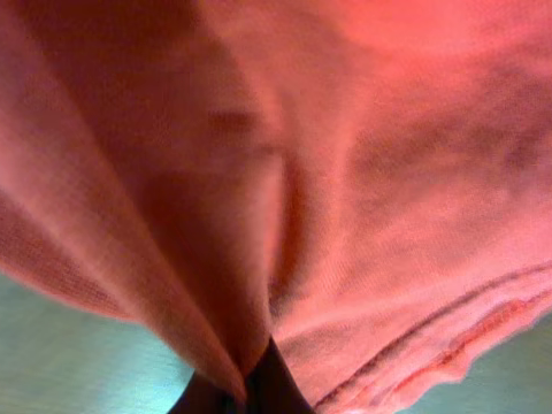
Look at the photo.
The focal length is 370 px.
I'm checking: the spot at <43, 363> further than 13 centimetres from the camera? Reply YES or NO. NO.
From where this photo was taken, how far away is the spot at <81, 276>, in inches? Around 3.1 inches.
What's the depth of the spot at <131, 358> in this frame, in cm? Around 9.2 centimetres.
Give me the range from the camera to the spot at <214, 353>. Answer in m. Around 0.074 metres.
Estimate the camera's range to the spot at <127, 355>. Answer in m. Around 0.091 metres.
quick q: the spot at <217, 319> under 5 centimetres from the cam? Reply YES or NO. NO.
